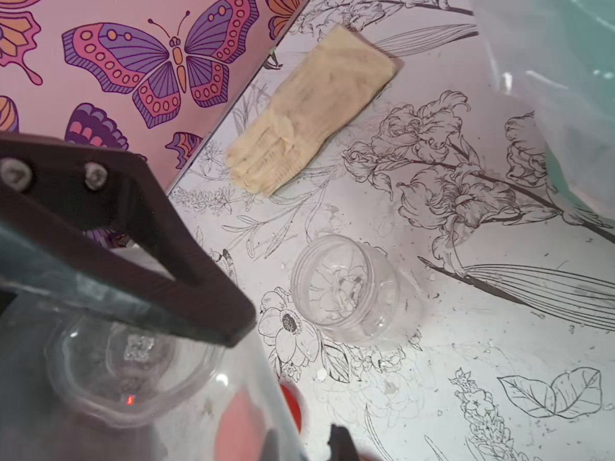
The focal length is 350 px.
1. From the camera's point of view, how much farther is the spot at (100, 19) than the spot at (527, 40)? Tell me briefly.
The gap is 14.7 inches.
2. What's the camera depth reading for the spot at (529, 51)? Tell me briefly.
The depth is 4.5 inches.
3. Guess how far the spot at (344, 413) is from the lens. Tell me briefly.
About 12.9 inches from the camera.
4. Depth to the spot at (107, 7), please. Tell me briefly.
19.2 inches from the camera.
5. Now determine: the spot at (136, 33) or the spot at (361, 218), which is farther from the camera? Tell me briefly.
The spot at (136, 33) is deeper.
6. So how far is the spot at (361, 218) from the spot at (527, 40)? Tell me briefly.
It's about 11.0 inches.
